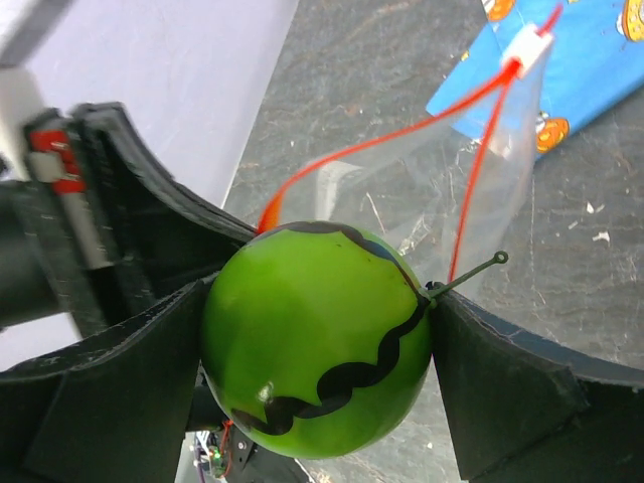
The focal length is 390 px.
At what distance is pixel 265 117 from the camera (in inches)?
28.04

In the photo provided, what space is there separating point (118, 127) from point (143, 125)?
64.0cm

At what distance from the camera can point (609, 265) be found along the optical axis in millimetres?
292

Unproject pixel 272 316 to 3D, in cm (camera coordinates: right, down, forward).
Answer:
(-1.4, 2.1, 11.1)

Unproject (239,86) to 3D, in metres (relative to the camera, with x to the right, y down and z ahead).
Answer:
(-0.165, -0.315, 0.787)

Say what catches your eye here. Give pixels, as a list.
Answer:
- white slider (530, 42)

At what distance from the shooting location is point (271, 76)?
2.396 ft

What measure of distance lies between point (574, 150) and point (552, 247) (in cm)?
8.4

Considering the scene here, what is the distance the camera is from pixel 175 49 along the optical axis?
2.276 ft

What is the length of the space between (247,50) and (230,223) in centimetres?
70.9

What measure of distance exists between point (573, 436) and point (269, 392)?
2.87 inches

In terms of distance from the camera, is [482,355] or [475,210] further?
[475,210]

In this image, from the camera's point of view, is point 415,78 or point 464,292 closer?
point 464,292

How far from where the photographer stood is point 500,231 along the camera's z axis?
356 mm

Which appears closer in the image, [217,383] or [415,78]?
[217,383]

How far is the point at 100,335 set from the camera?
94 millimetres

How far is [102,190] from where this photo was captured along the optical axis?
0.13m

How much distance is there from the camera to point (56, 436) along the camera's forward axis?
64mm
